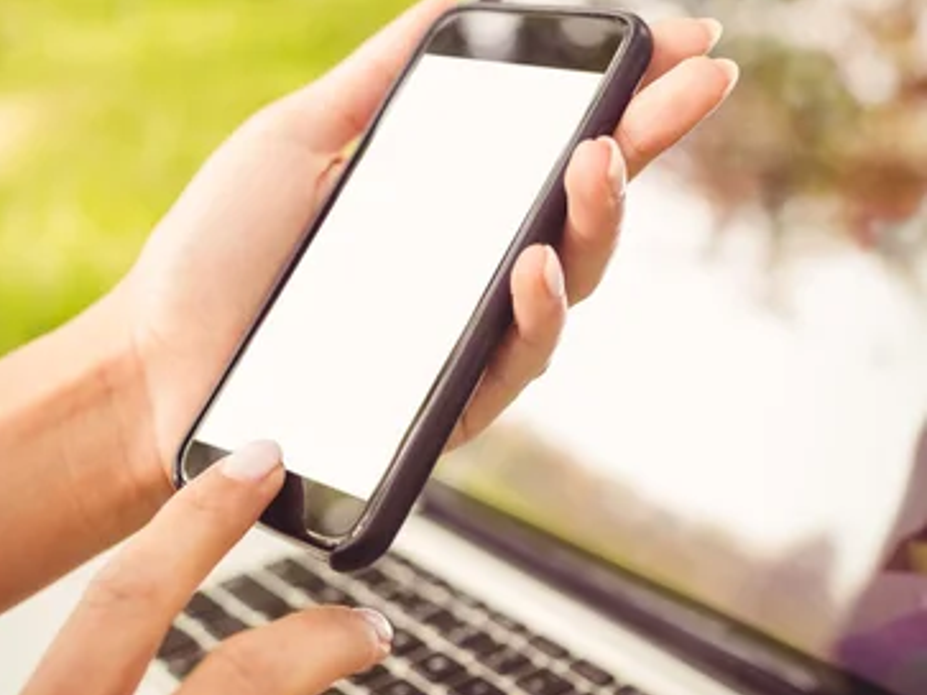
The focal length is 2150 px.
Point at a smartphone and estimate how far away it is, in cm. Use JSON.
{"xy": [414, 267], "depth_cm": 47.5}
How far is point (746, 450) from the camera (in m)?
0.528
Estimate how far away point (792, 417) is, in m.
0.517
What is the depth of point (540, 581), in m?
0.554
